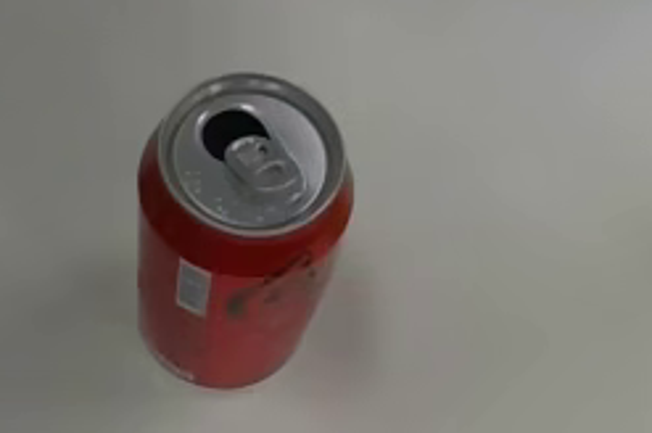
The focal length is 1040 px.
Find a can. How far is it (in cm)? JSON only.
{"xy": [244, 233], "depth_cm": 29.6}
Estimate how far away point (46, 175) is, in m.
0.431
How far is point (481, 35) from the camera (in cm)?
48.9
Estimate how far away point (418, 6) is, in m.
0.489
